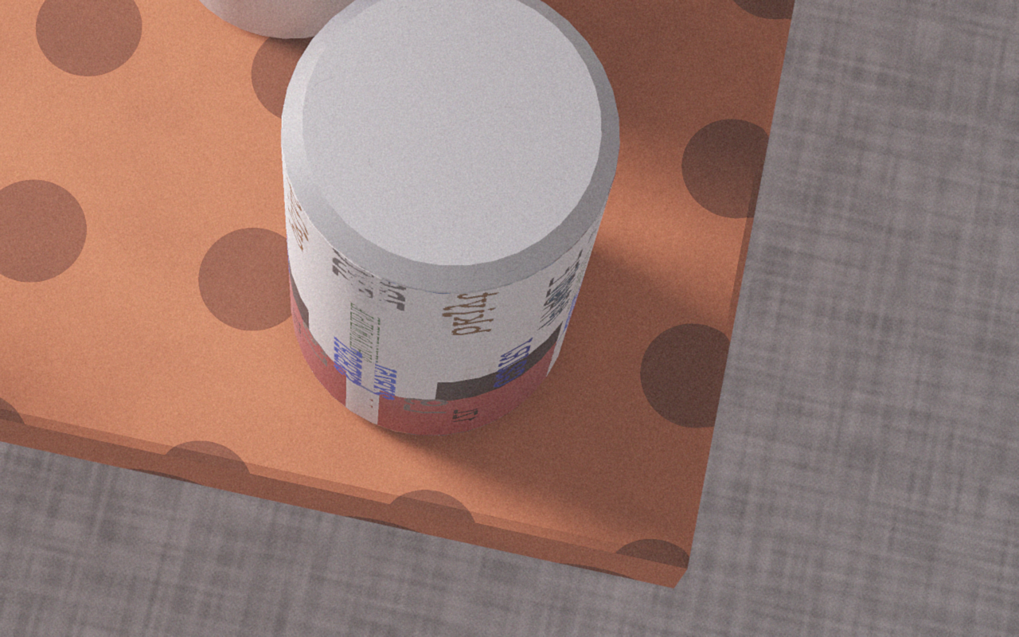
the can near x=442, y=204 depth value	0.48 m.
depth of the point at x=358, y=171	0.48 m.
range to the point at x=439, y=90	0.49 m.
